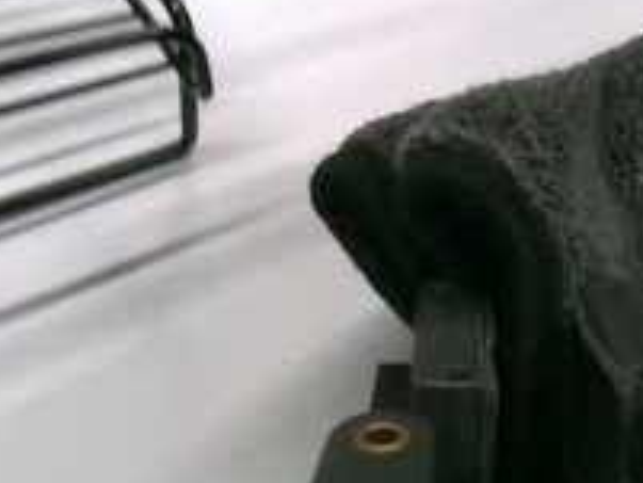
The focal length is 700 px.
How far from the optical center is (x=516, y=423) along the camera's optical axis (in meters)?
0.088

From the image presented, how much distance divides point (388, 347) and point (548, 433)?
0.285 ft

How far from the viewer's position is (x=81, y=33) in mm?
228

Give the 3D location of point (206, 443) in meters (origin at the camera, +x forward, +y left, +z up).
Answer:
(0.156, 0.024, -0.044)

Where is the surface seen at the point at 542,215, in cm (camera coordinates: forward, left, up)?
(9.1, -3.0, 0.4)

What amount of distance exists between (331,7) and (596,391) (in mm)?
202

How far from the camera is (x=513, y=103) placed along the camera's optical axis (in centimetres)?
10.3

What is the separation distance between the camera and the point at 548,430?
3.46 inches

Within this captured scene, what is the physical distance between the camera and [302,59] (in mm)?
233

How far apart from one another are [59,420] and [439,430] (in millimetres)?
108

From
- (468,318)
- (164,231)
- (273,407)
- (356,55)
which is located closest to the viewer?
(468,318)

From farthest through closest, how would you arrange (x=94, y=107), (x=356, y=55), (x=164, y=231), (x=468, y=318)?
1. (x=356, y=55)
2. (x=94, y=107)
3. (x=164, y=231)
4. (x=468, y=318)

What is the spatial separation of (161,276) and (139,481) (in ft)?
0.167

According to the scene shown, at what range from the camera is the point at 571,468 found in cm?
8.7

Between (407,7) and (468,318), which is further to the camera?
(407,7)

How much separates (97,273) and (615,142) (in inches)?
4.91

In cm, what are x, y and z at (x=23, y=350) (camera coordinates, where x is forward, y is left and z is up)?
(16.6, 6.5, -2.5)

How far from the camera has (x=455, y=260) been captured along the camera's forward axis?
10.0 centimetres

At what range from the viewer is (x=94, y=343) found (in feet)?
0.553

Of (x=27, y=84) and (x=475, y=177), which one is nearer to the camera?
(x=475, y=177)

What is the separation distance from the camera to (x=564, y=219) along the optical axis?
9.8 cm

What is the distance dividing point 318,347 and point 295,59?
0.104 m

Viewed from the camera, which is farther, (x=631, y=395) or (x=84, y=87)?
(x=84, y=87)
